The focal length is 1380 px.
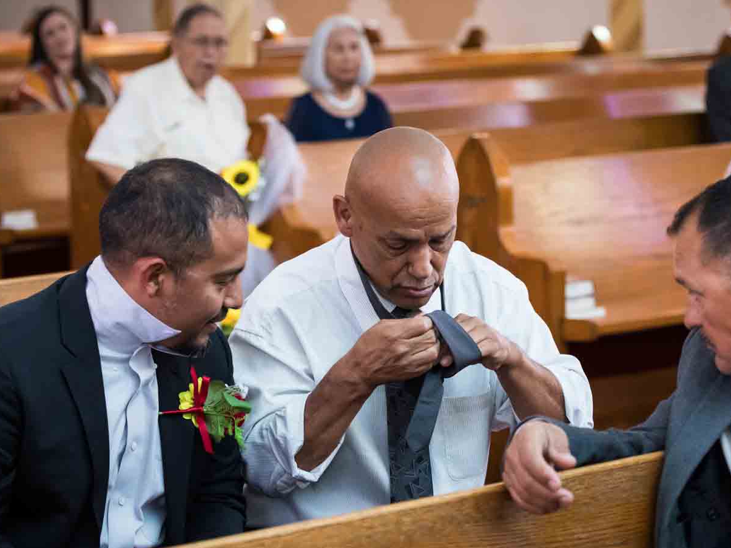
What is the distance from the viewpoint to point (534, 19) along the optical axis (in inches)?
676

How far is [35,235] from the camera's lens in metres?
6.26

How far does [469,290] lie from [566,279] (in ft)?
5.73

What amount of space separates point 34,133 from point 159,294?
15.5ft

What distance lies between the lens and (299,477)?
2427 mm

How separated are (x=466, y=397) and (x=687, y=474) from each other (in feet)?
1.95

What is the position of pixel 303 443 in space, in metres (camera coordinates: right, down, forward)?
(-0.11, 0.29, 2.39)

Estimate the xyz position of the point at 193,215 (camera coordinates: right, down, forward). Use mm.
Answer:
(-274, -93, 2215)

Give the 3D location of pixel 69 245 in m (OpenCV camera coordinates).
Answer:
(-1.39, -0.13, 6.54)

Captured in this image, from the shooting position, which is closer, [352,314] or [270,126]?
[352,314]

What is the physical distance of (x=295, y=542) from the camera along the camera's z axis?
1843mm

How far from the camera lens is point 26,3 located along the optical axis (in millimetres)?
19214

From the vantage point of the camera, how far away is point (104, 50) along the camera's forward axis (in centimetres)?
1193

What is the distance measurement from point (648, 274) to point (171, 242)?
2.73 metres

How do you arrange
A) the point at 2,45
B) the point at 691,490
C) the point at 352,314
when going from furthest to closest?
1. the point at 2,45
2. the point at 352,314
3. the point at 691,490

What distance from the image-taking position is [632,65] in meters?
9.61

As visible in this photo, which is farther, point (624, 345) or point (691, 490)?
point (624, 345)

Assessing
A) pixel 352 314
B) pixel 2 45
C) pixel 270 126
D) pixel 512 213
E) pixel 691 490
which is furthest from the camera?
pixel 2 45

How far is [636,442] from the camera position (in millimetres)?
2219

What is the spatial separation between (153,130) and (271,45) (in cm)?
715

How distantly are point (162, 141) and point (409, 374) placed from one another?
3.34 metres

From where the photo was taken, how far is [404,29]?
1767cm

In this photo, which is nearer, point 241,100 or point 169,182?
point 169,182
